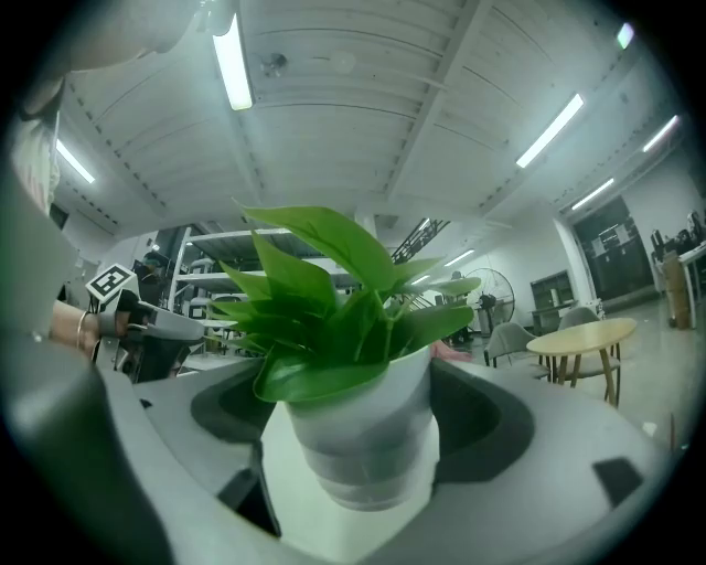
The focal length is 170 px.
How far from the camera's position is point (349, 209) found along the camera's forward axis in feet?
7.921

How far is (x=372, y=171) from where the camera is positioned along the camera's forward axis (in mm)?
1997

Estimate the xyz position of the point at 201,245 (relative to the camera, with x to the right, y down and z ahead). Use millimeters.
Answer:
(-1641, -377, 1427)

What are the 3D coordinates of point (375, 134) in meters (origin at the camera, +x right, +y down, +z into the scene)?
(0.263, -1.613, 1.476)

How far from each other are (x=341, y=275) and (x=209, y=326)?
1.238 meters

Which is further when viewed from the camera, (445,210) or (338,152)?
(445,210)

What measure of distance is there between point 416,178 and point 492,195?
163.4cm

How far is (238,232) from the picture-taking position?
1397 mm

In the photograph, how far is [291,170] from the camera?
1.859 metres

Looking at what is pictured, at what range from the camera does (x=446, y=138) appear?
4.753 feet

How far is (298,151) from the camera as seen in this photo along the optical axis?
63.47 inches

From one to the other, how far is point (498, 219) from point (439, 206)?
1.559 m

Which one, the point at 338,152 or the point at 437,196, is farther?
the point at 437,196

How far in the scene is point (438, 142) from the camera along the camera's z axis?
4.989 feet

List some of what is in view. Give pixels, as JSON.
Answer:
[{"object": "white pot", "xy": [356, 436]}]

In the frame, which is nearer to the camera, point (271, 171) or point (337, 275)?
point (337, 275)

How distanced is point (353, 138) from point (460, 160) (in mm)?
1465

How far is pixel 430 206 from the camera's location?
8.134ft
